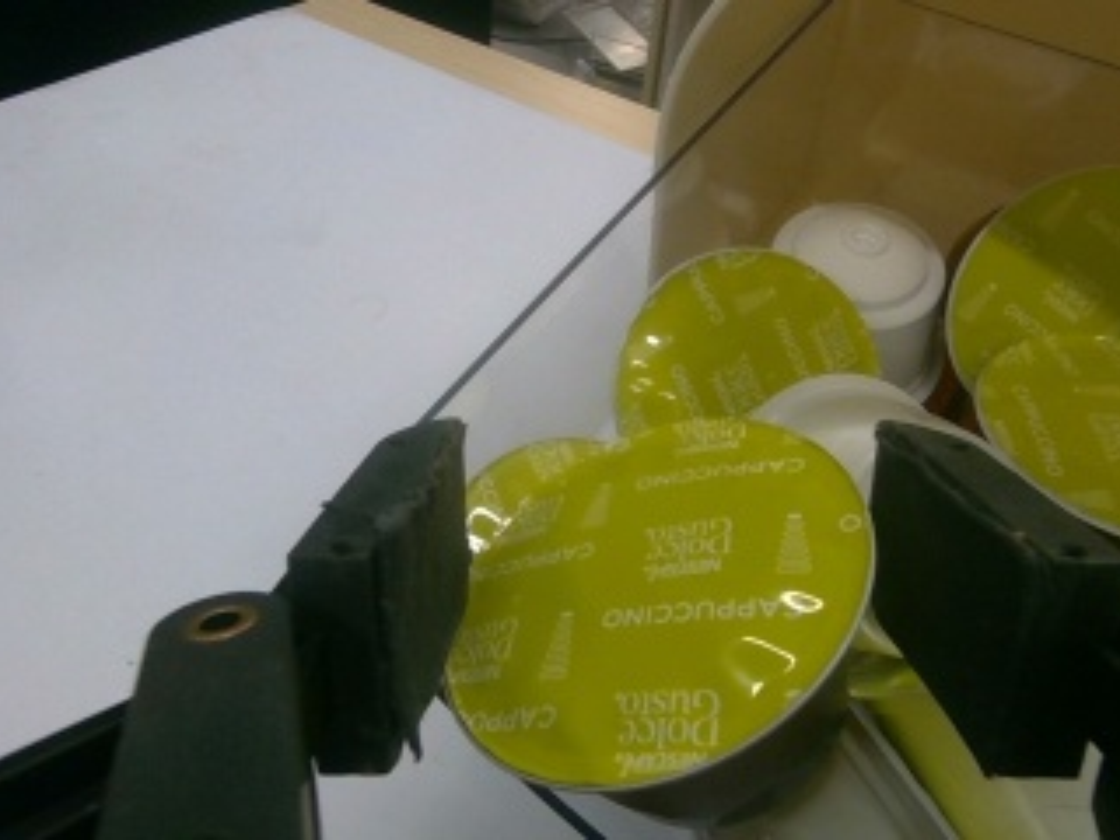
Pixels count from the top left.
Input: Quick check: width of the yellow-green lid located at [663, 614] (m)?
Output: 0.044
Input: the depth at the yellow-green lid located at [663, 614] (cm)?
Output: 7.0
